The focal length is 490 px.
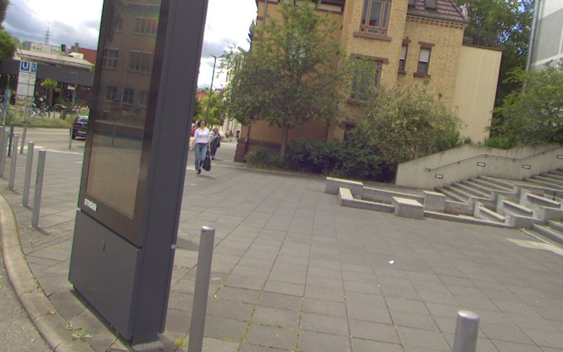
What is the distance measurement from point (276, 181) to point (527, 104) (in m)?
13.0

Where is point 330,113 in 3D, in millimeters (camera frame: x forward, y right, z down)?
(21752, 2186, -2678)

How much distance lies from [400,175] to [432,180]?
1.37 m

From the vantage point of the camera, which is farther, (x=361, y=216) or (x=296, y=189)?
(x=296, y=189)

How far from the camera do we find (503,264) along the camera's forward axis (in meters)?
7.41

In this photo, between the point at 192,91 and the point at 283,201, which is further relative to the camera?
the point at 283,201

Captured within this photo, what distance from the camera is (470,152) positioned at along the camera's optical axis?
2062 cm

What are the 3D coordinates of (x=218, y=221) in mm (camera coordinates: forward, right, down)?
(8247, -1036, 721)

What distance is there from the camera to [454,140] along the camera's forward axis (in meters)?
21.0

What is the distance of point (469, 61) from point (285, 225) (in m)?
22.6

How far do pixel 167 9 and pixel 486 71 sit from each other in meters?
27.5

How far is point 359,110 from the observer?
24602mm

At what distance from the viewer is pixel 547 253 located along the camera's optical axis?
8.93 meters

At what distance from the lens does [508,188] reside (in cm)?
1676

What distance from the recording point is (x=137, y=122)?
3296 centimetres

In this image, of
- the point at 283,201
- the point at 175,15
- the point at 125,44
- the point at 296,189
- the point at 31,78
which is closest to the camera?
the point at 175,15

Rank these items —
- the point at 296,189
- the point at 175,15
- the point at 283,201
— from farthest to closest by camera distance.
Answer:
the point at 296,189 > the point at 283,201 > the point at 175,15

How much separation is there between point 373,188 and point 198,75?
15.9 m

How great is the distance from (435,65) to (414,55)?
1.29 m

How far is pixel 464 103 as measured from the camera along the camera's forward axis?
27497 mm

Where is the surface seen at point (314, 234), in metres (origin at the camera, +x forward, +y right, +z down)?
(8.07, 0.55, 0.91)

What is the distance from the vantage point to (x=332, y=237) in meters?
8.02

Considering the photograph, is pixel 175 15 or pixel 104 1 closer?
pixel 175 15
